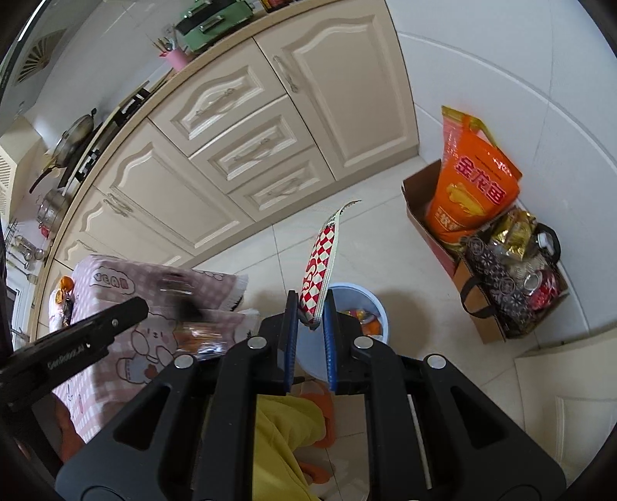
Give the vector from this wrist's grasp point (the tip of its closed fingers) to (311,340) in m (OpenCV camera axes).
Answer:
(0.002, 0.256, 0.499)

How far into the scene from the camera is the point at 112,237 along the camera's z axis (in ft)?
2.849

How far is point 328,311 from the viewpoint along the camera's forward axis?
9.9 cm

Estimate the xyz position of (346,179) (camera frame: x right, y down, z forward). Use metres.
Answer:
(0.155, -0.248, 0.996)

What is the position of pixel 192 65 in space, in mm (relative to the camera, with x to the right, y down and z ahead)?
(-331, -480, 476)

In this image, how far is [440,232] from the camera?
662mm

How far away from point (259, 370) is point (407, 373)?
49 millimetres

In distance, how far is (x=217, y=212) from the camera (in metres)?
0.963

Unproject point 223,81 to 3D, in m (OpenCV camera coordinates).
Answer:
(-0.254, -0.453, 0.552)

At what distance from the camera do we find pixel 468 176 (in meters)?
0.515

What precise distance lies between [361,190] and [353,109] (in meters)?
0.377

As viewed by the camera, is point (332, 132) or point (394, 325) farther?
point (332, 132)

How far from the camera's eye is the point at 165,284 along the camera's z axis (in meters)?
0.382

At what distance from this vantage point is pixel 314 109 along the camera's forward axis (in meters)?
0.705

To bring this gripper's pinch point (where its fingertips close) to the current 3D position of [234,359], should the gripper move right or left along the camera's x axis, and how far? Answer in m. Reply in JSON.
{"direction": "left", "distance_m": 0.026}

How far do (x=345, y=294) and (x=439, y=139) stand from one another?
0.631 m

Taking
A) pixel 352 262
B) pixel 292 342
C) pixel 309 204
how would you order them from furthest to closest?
pixel 309 204 → pixel 352 262 → pixel 292 342

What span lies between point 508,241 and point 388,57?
65.1cm

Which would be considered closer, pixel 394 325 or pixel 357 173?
pixel 394 325

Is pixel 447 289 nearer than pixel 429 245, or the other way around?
pixel 447 289

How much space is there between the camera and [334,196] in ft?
3.478

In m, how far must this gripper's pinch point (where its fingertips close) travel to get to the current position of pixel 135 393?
0.258

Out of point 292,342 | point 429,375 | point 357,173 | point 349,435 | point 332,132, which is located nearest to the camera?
point 429,375

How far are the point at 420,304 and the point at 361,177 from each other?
0.587 meters

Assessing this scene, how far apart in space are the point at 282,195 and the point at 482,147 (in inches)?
30.12

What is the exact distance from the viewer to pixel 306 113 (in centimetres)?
70.8

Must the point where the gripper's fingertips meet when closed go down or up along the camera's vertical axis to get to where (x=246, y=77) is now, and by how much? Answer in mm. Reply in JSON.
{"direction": "up", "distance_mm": 502}
